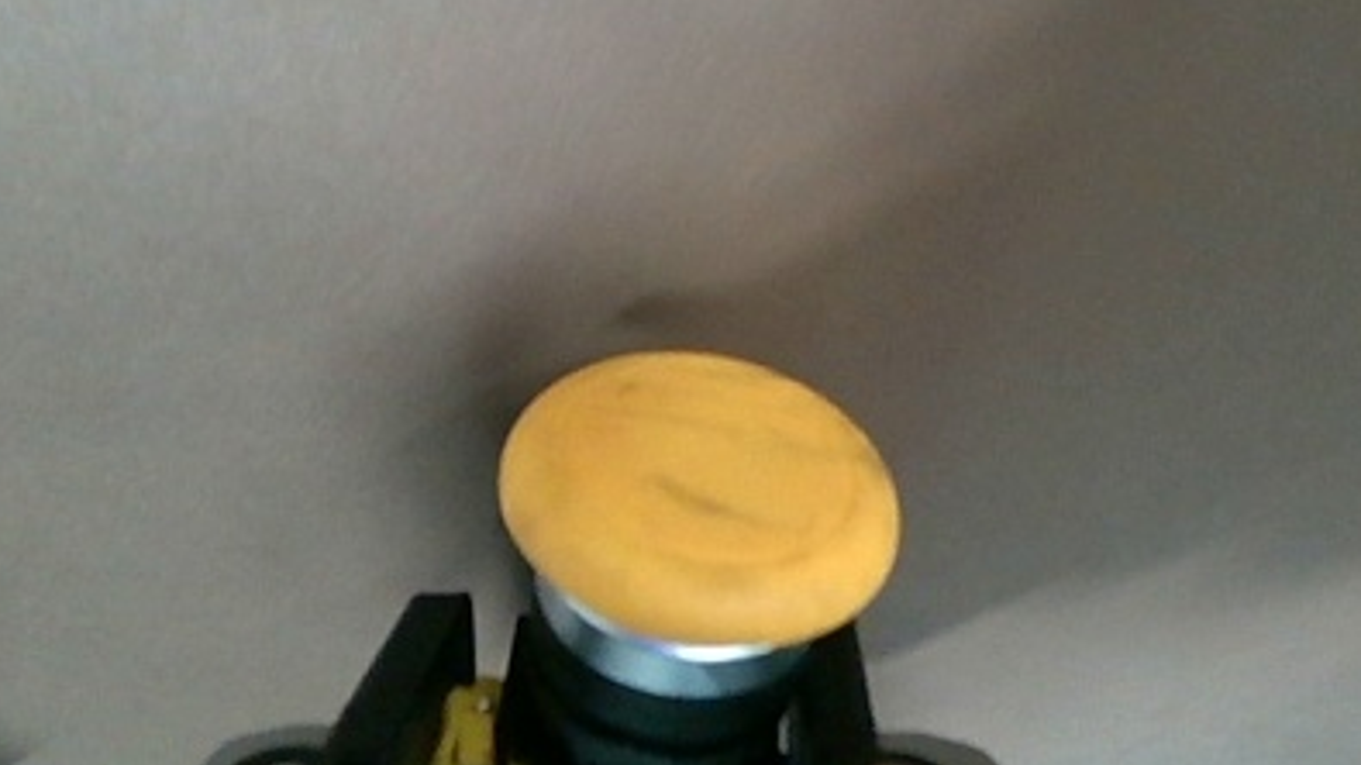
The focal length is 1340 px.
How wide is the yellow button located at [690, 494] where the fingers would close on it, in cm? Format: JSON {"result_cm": 4.0}
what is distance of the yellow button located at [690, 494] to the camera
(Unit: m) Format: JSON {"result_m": 0.132}
